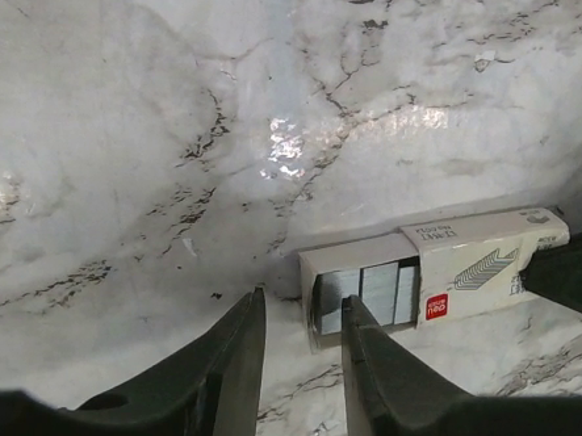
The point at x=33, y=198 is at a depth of 132 millimetres.
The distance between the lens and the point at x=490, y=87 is 156 millimetres.
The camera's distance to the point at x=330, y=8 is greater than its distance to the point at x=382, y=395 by 60 millimetres.
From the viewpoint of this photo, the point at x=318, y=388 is 185 millimetres away.
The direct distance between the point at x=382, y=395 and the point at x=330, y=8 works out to 100 millimetres.
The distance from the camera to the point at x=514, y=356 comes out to 210 millimetres.
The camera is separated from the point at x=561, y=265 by 161 millimetres.
